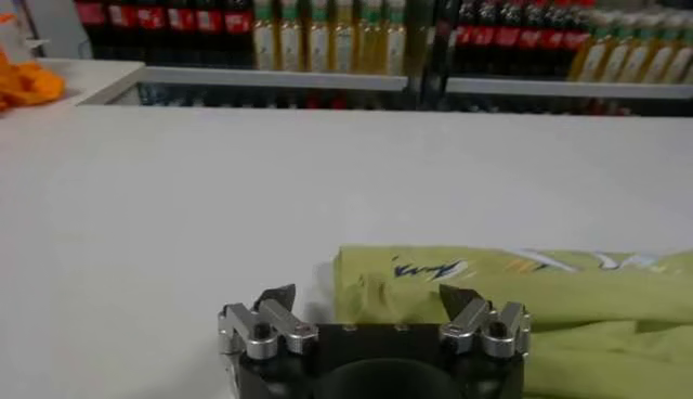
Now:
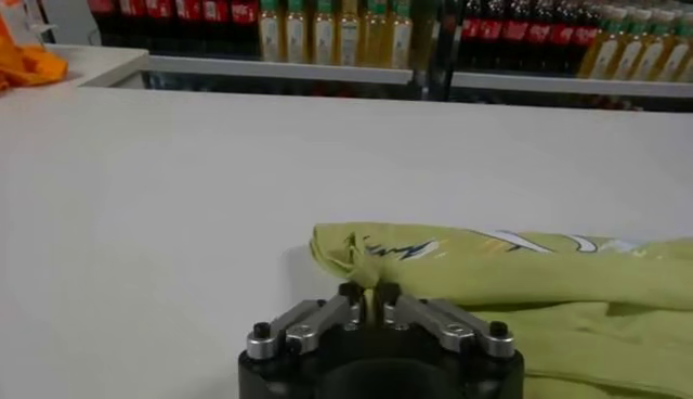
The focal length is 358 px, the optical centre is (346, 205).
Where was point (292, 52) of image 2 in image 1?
[287, 61]
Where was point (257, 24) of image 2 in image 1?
[251, 33]
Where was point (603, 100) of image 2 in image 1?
[591, 101]
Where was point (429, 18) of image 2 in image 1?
[423, 25]
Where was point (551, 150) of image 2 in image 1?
[556, 159]
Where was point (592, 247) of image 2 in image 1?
[614, 264]
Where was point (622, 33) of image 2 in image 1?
[609, 37]
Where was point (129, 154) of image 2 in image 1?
[141, 177]
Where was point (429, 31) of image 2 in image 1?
[423, 38]
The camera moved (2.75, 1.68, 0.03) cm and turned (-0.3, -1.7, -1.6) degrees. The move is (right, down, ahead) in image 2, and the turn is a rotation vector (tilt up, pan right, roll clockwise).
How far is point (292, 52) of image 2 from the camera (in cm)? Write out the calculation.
In image 1: (287, 61)
Lens distortion: small
With the camera's turn undone = (287, 61) rotated by (0.3, 1.7, 1.6) degrees = (302, 58)
Disparity in x = 302 - 292 = 10 px
Pixels from centre = 302 - 346 = -44 px
Depth = (focal length * move right - pixels from centre * move ahead) / disparity = (358 * 2.75 - (-44) * 0.03) / 10 = (984.5 - (-1.32)) / 10 = 985.82 / 10 = 98.6 cm
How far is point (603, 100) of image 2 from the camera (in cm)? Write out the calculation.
In image 1: (591, 101)
Lens distortion: small
With the camera's turn undone = (591, 101) rotated by (0.3, 1.7, 1.6) degrees = (610, 104)
Disparity in x = 610 - 603 = 7 px, too small to triangulate
Depth by eye ≈ 130.3 cm
